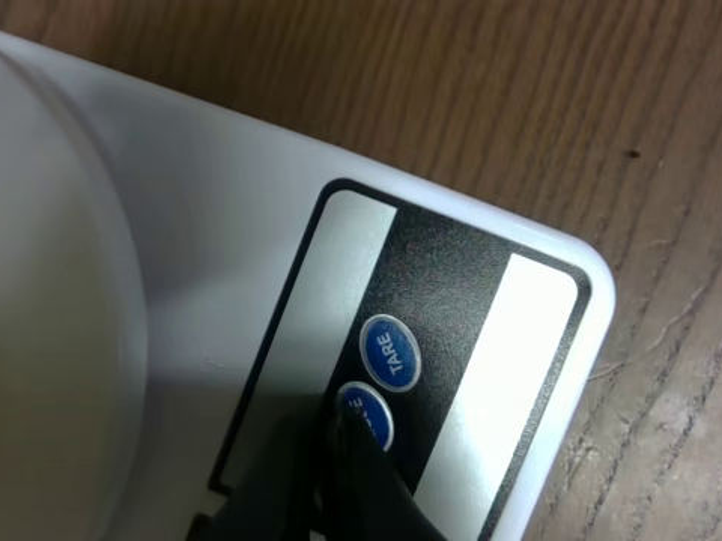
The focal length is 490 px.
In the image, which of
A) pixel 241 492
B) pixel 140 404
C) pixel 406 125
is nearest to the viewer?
pixel 241 492

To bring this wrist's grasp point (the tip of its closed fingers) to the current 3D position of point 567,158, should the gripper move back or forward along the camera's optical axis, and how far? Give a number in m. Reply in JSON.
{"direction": "forward", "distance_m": 0.018}

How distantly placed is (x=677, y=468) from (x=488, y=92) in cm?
9.1

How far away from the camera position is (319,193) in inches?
3.80

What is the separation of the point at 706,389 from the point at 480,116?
0.249 feet

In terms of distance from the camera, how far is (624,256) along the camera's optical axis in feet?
0.362

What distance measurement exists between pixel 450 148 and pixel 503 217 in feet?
0.088

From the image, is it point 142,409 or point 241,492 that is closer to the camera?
point 241,492

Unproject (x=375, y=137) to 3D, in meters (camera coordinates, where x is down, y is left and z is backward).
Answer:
(-0.032, -0.003, -0.117)

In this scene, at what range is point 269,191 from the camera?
0.097 metres

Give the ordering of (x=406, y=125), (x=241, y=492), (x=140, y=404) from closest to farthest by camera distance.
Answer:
(x=241, y=492) → (x=140, y=404) → (x=406, y=125)

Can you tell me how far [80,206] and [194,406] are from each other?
0.045 metres

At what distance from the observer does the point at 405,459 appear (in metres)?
0.096

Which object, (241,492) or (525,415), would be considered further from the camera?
(525,415)

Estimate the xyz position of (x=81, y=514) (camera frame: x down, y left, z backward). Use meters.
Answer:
(0.047, 0.053, -0.088)

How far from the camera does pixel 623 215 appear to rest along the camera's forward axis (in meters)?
0.111

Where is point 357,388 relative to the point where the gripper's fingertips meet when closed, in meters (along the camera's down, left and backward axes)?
(-0.011, -0.007, -0.001)

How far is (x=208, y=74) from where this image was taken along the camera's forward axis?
0.122 meters

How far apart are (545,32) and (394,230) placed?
0.061 meters

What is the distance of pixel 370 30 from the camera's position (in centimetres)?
11.8

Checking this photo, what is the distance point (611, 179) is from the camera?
111 mm

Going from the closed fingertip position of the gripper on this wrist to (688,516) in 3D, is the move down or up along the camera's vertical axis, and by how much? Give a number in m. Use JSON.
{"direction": "down", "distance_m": 0.018}

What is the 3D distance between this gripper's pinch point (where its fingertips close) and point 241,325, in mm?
28

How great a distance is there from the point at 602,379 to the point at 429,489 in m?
0.045

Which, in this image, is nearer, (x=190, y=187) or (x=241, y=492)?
(x=241, y=492)

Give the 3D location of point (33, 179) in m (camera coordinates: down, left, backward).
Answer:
(-0.017, 0.062, -0.087)

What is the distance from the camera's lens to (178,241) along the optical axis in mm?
97
